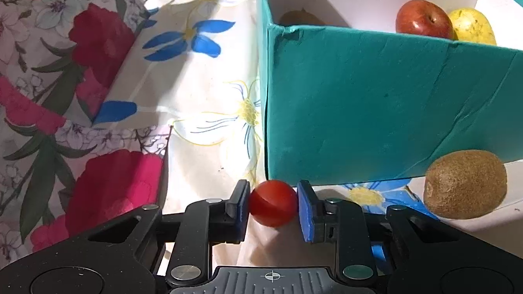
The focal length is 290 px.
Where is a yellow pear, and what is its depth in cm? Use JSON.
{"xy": [471, 25], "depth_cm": 26.3}
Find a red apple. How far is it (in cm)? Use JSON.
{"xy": [419, 16], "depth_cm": 25.9}
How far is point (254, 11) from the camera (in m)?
0.348
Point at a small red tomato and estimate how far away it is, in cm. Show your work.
Location: (273, 205)
Edges: (273, 180), (273, 227)
Span in the image = 227 - 180 = 47 px
Real span ≈ 2.3 cm
Depth = focal length · real span / span in the image = 290 · 2.3 / 47 = 14.2 cm
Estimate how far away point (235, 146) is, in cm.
20.3
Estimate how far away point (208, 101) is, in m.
0.235
